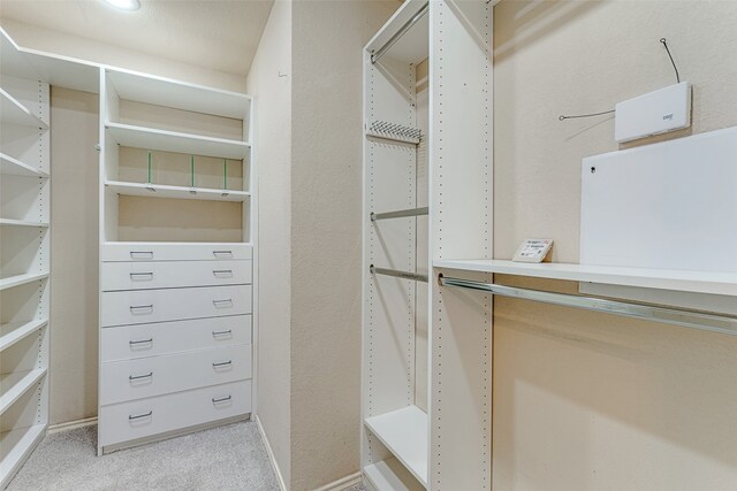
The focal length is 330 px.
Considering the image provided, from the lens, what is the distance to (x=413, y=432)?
57.7 inches

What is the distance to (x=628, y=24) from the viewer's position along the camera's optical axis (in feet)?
2.76

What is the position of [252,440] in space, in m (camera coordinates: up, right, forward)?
(-1.17, -0.69, 1.96)

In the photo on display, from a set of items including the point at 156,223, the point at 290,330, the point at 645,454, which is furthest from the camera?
the point at 156,223

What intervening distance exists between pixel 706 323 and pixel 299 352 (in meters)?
1.32

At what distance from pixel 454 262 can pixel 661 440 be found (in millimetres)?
646

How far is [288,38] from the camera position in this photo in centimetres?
148

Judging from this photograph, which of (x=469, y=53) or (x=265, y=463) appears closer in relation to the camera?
(x=469, y=53)

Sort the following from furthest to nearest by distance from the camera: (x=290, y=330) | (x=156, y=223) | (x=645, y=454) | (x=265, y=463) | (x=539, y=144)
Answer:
(x=156, y=223), (x=265, y=463), (x=290, y=330), (x=539, y=144), (x=645, y=454)

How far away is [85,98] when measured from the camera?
210 centimetres

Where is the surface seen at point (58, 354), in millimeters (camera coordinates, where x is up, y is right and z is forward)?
(-682, -1934, 2041)

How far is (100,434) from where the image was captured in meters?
1.79

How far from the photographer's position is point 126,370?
73.3 inches

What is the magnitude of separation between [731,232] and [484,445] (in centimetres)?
97

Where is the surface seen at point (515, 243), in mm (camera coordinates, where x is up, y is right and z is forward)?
(8, 505, 1126)

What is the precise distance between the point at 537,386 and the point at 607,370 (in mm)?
232

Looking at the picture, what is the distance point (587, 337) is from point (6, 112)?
2.84 metres

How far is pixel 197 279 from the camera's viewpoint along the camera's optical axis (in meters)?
2.04

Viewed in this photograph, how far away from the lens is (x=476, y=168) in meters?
1.17

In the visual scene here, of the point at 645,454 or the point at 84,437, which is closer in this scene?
the point at 645,454

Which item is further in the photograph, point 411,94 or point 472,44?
point 411,94

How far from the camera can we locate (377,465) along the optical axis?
1.62 metres

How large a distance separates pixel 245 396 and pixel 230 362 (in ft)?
0.83
